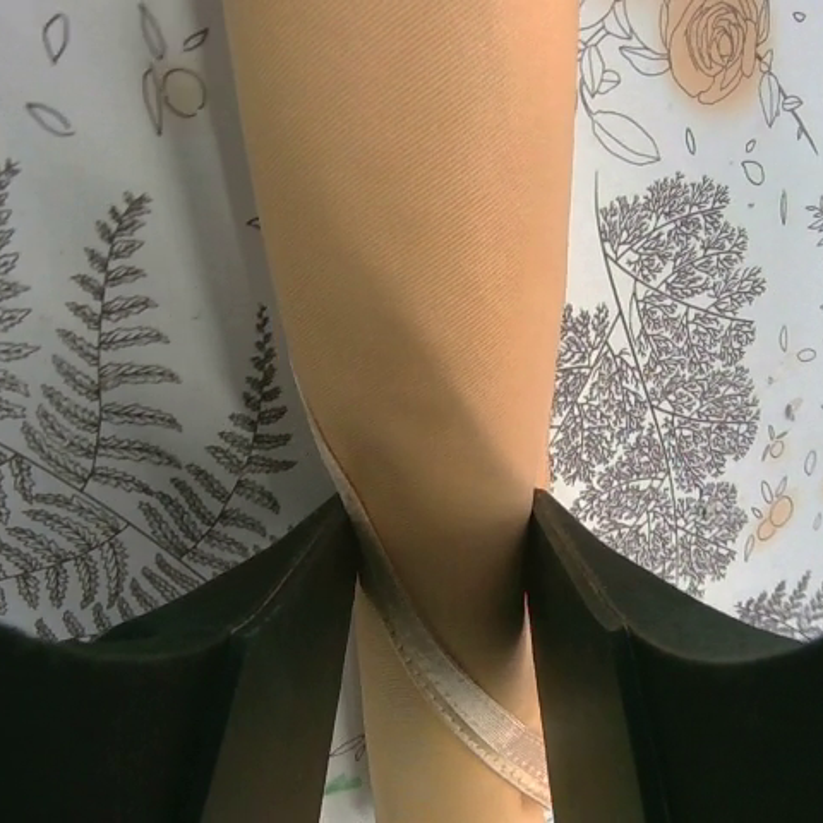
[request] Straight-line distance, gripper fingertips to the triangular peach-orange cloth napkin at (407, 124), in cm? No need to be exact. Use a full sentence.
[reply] Measured at the fingertips, my distance to the triangular peach-orange cloth napkin is 8 centimeters.
